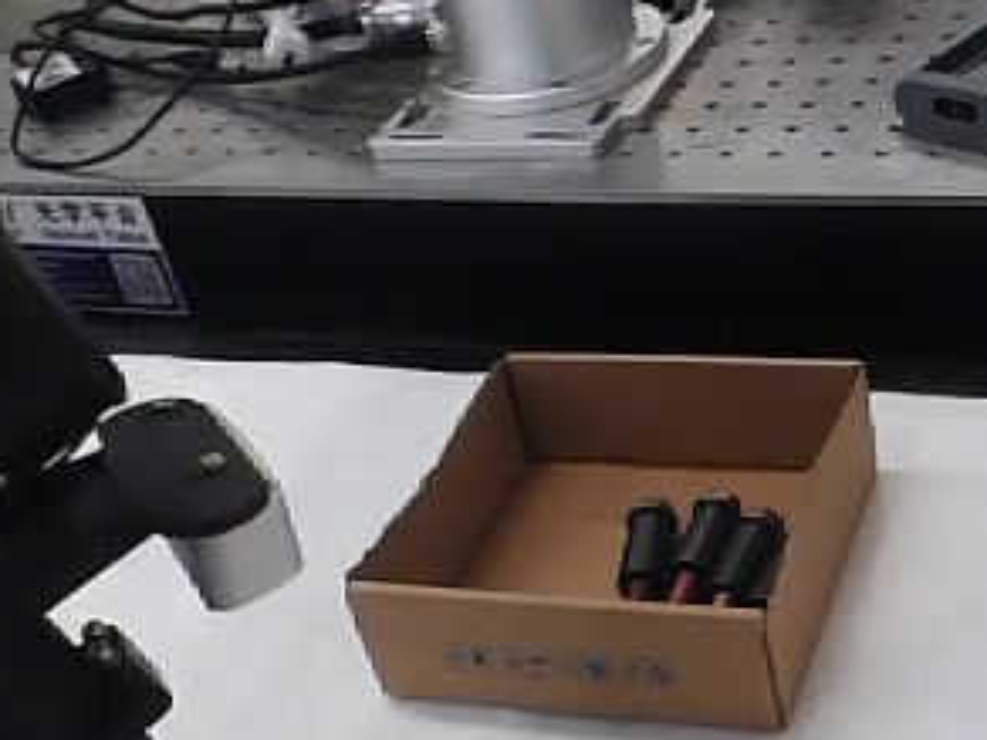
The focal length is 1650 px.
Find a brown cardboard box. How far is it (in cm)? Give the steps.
Pixel: (562, 660)
Opposite edges: (399, 513), (850, 551)
Apparent size = √((850 − 399)² + (551 − 513)²) = 453 px
Actual size ≈ 16.0 cm
Distance from the camera = focal length × actual size ÷ apparent size = 1650 × 16.0 ÷ 453 = 58.3 cm
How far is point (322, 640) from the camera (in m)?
0.609
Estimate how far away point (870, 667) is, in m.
0.549
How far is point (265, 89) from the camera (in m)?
0.893
